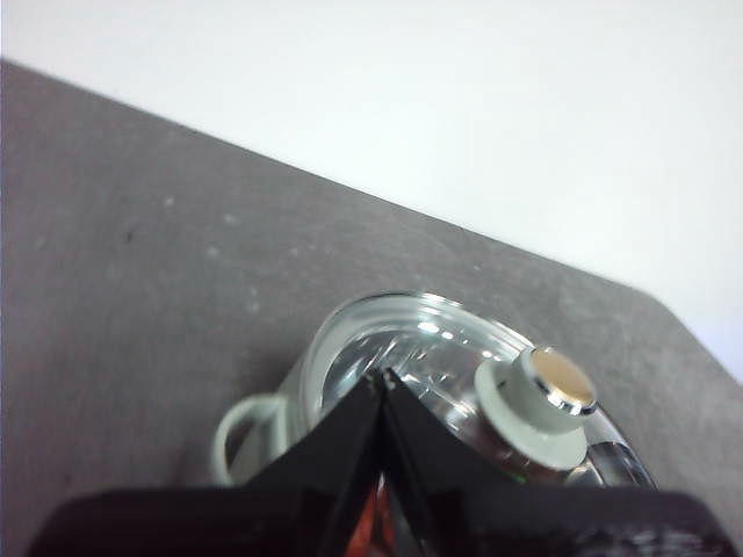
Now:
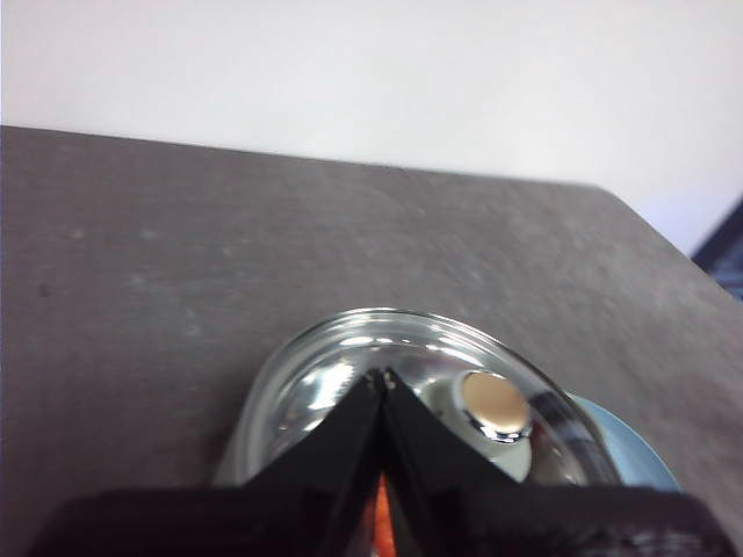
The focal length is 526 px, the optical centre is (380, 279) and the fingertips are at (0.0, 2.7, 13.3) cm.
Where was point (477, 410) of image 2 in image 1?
[545, 378]
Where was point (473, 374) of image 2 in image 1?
[541, 351]
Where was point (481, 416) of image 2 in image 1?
[549, 382]
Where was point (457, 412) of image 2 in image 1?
[525, 378]
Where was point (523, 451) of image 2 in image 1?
[579, 437]
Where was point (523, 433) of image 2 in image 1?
[587, 410]
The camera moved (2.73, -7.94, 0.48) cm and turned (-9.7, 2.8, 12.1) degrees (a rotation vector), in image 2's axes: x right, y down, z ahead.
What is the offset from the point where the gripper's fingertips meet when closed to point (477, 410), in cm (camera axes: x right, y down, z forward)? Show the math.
Same point in image 1: (545, 378)
Lens distortion: small
Without the rotation = (545, 378) rotated by (9.7, -2.8, -12.1) degrees = (523, 255)
Disparity in y = 255 - 410 = -155 px
Pixels from centre = 255 - 279 = -24 px
Depth = (focal length * move down - pixels from centre * move ahead) / disparity = (526 * (-7.94) - (-24) * 0.48) / (-155) = (-4176.44 - (-11.52)) / (-155) = -4164.92 / (-155) = 26.9 cm
Right of the camera = (x - centre x) * depth / focal length = (477 - 380) * 26.9 / 526 = 5.0 cm
Down from the camera = (y - centre y) * depth / focal length = (410 - 279) * 26.9 / 526 = 6.7 cm
From the fingertips = (right, down, depth) - fingertips = (5.0, 6.7, 26.9) - (0.0, 2.7, 13.3) = (5.0, 4.0, 13.6) cm
Would closing now pinch that exact spot? no
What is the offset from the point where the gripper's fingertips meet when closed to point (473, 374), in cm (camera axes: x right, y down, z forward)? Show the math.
Same point in image 1: (541, 351)
Lens distortion: small
Without the rotation = (541, 351) rotated by (9.7, -2.8, -12.1) degrees = (515, 230)
Disparity in y = 230 - 374 = -144 px
Pixels from centre = 230 - 279 = -49 px
Depth = (focal length * move down - pixels from centre * move ahead) / disparity = (526 * (-7.94) - (-49) * 0.48) / (-144) = (-4176.44 - (-23.52)) / (-144) = -4152.92 / (-144) = 28.8 cm
Right of the camera = (x - centre x) * depth / focal length = (473 - 380) * 28.8 / 526 = 5.1 cm
Down from the camera = (y - centre y) * depth / focal length = (374 - 279) * 28.8 / 526 = 5.2 cm
From the fingertips = (right, down, depth) - fingertips = (5.1, 5.2, 28.8) - (0.0, 2.7, 13.3) = (5.1, 2.5, 15.5) cm
Would closing now pinch that exact spot? no
